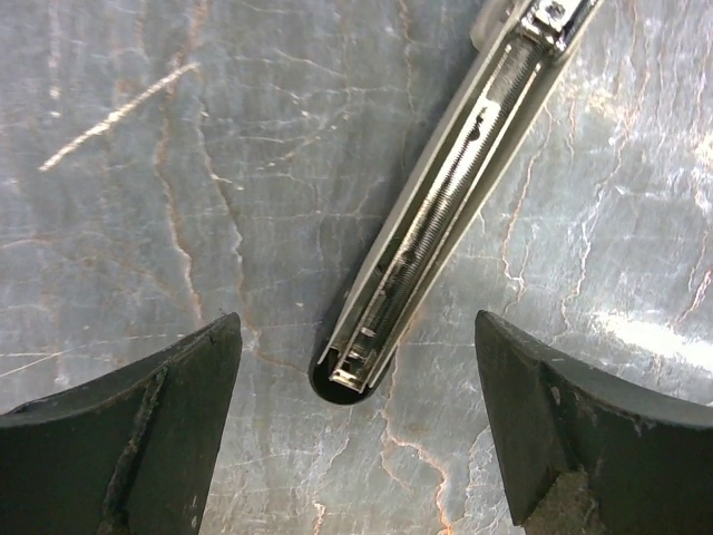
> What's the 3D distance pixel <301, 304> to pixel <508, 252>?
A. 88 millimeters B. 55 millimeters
A
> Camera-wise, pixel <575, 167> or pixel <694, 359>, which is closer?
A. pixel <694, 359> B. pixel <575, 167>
B
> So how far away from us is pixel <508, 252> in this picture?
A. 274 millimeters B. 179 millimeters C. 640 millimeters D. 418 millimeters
B
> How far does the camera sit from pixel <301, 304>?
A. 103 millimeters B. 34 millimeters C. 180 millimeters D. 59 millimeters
C
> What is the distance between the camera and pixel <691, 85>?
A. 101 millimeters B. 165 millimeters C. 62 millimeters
B
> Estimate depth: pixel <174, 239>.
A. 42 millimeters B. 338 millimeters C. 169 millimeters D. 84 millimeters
C
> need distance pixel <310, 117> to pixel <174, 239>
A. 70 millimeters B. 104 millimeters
A
